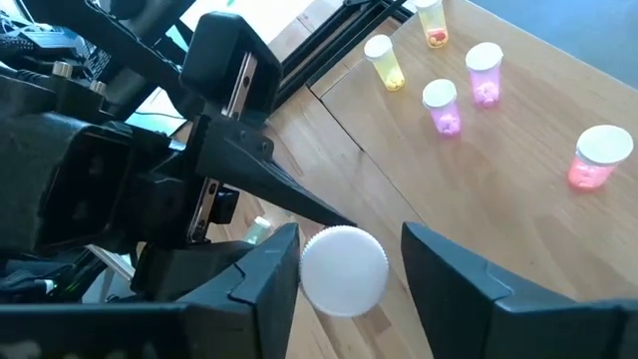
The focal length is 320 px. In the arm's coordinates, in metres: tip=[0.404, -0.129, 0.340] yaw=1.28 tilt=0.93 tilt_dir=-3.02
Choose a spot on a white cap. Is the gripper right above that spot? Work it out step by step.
White cap: at (343, 269)
Where the gripper would land: (357, 234)
Error right in the picture: about -0.002 m
Error up in the picture: about -0.013 m
Picture right, in the arm's axes = (cos(yaw), sin(yaw)) = (cos(1.28), sin(1.28)) = (0.287, 0.958)
Picture up, in the arm's axes = (-sin(yaw), cos(yaw)) = (-0.958, 0.287)
Move = error right * picture right + error up * picture up = -0.002 * (0.287, 0.958) + (-0.013) * (-0.958, 0.287) = (0.012, -0.006) m
New position = tip + move = (0.404, -0.129) + (0.012, -0.006) = (0.416, -0.135) m
Length of the move = sqrt(0.012^2 + (-0.006)^2) = 0.013 m
Lined up (within 0.02 m)? 0.013 < 0.02, so yes
